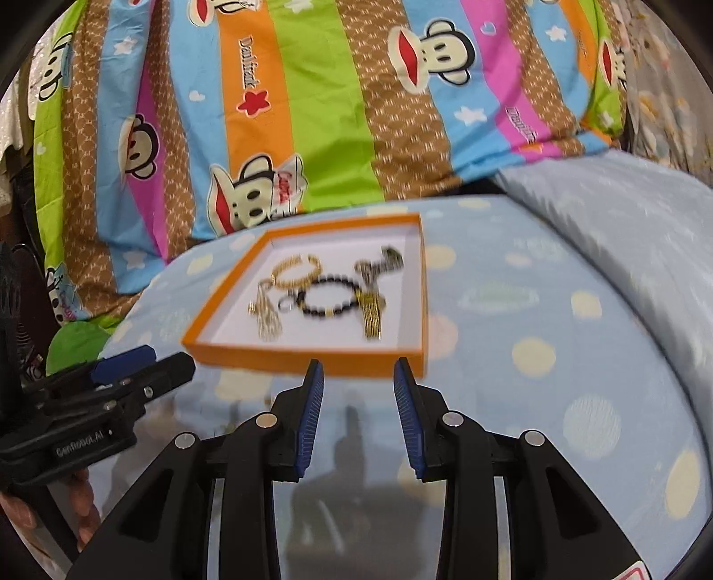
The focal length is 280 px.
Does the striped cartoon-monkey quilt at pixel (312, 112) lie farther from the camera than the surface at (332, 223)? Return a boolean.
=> True
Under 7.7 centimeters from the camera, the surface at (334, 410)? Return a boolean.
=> False
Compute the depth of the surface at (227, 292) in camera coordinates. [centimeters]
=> 28.0 centimeters or so.
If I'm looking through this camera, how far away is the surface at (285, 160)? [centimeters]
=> It's 45.9 centimeters away.
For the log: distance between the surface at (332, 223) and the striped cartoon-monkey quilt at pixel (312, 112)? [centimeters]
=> They're about 28.8 centimeters apart.
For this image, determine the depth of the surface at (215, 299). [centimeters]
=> Somewhere near 26.0 centimeters.
